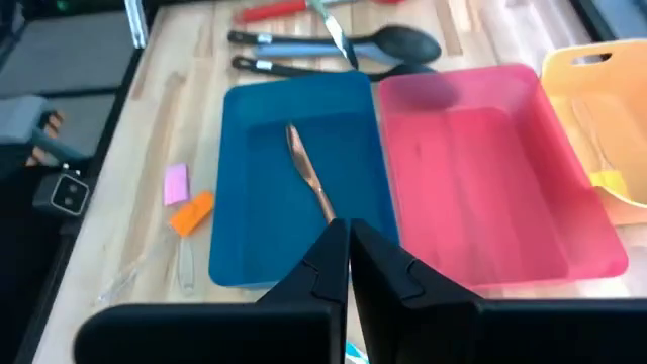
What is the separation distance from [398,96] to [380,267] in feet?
1.280

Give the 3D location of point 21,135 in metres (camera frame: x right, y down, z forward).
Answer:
(-0.541, -0.080, 0.586)

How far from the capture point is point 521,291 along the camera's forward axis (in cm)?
34.1

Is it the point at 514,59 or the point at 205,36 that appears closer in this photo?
the point at 514,59

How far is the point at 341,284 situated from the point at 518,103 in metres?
0.442

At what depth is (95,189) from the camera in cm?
45.2

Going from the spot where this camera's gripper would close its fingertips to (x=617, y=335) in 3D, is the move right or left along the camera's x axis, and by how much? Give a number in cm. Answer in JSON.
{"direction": "right", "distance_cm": 2.2}

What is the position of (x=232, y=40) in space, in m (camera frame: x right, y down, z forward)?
(-0.155, -0.239, 0.561)

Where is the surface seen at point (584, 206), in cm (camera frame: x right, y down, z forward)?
(25.7, 2.6, 31.9)

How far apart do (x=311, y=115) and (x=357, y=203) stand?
15.0 centimetres

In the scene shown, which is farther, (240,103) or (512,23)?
(512,23)

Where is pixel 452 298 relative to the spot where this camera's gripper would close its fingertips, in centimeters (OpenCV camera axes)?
(1.3, 0.3, -4.9)

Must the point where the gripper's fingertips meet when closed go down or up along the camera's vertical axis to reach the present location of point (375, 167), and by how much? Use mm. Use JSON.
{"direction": "up", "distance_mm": 35}

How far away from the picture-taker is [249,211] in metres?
0.415

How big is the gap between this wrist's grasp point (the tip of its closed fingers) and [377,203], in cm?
29.8

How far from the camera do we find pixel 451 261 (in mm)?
364

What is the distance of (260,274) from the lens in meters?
0.378

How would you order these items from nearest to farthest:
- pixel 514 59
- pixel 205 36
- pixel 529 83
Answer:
pixel 529 83 → pixel 514 59 → pixel 205 36

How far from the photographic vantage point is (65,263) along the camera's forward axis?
0.406m

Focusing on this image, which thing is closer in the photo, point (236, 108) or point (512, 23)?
point (236, 108)

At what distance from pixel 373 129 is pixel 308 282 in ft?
1.232

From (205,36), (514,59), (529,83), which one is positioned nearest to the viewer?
(529,83)

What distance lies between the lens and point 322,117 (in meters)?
0.469

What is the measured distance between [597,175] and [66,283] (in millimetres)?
652

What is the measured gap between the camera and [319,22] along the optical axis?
1.859 feet

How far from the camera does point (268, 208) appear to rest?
1.363 feet

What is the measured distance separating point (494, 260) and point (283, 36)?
0.454 metres
